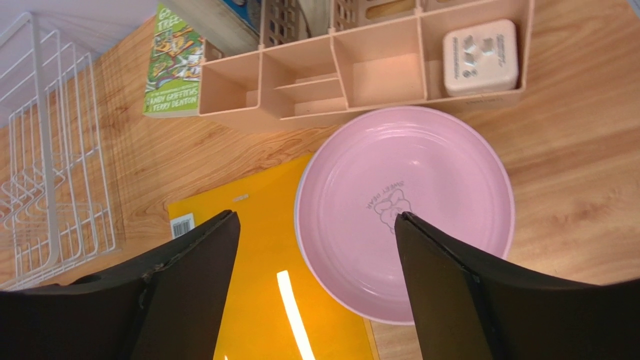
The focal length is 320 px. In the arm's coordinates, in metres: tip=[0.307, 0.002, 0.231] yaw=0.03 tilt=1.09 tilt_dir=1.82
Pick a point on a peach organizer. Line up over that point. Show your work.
Peach organizer: pixel (350, 86)
Where the gripper would land: (396, 225)
Offset right in the image ≈ -0.035 m
Offset up in the image ≈ 0.147 m
Image right, in the arm's axes = (cos(yaw), sin(yaw)) = (cos(0.03), sin(0.03)) = (1.000, 0.030)
Image up, in the arm's axes = (-sin(yaw), cos(yaw)) = (-0.030, 1.000)
Move = offset right × image right + offset up × image up = -0.035 × (1.000, 0.030) + 0.147 × (-0.030, 1.000) = (-0.039, 0.146) m
Target = tip + move = (0.307, 0.002) + (-0.039, 0.146) = (0.268, 0.148) m
Length of the move = √((-0.039)² + 0.146²) = 0.151 m
Lined up to begin with (within 0.02 m)? 0.151 ≥ 0.02, so no
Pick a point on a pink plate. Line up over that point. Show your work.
Pink plate: pixel (405, 160)
Where the gripper would land: (396, 225)
Offset right in the image ≈ 0.017 m
Offset up in the image ≈ 0.064 m
Image right, in the arm's axes = (cos(yaw), sin(yaw)) = (cos(0.03), sin(0.03)) = (1.000, 0.030)
Image up, in the arm's axes = (-sin(yaw), cos(yaw)) = (-0.030, 1.000)
Move = offset right × image right + offset up × image up = 0.017 × (1.000, 0.030) + 0.064 × (-0.030, 1.000) = (0.015, 0.065) m
Target = tip + move = (0.307, 0.002) + (0.015, 0.065) = (0.322, 0.067) m
Length of the move = √(0.015² + 0.065²) = 0.067 m
Lined up to begin with (within 0.02 m)? 0.067 ≥ 0.02, so no
